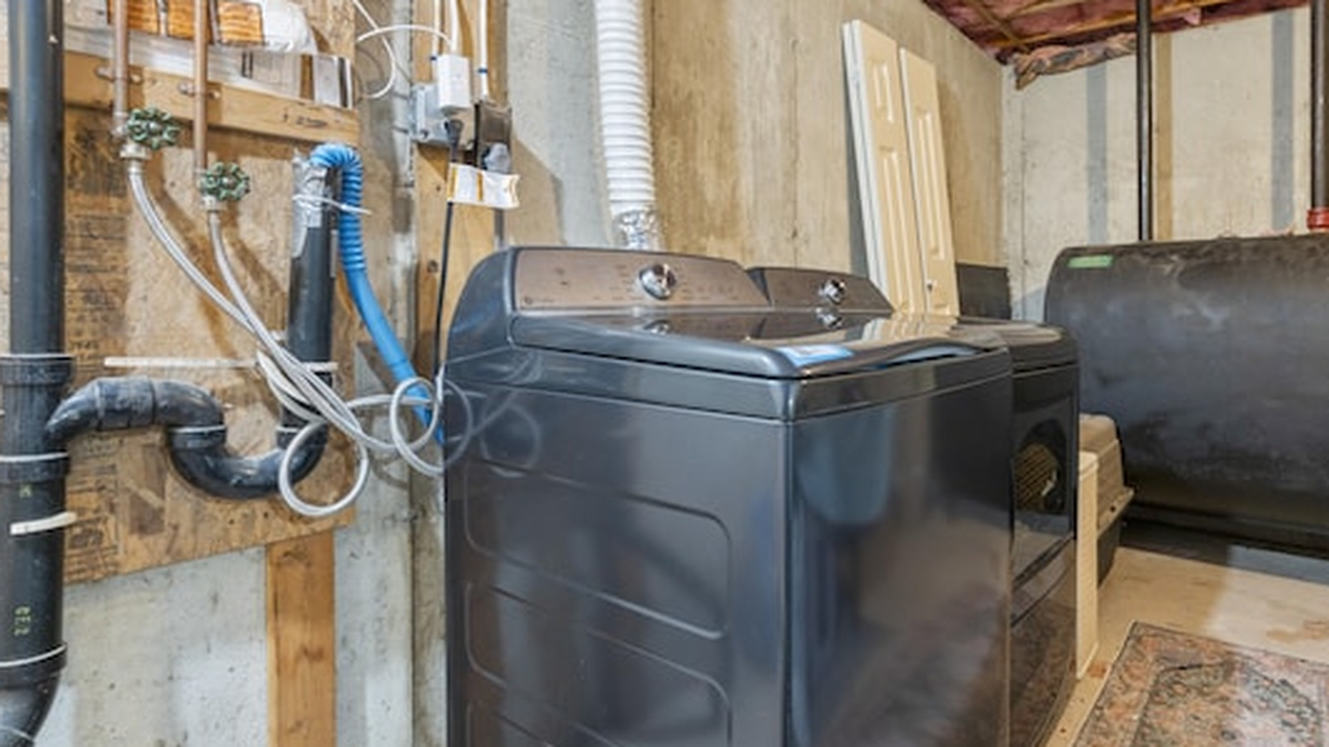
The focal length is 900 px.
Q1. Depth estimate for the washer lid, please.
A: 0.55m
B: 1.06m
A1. B

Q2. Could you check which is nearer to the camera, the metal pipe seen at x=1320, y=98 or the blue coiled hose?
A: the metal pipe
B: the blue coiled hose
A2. B

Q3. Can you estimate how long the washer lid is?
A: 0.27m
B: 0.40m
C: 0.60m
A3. C

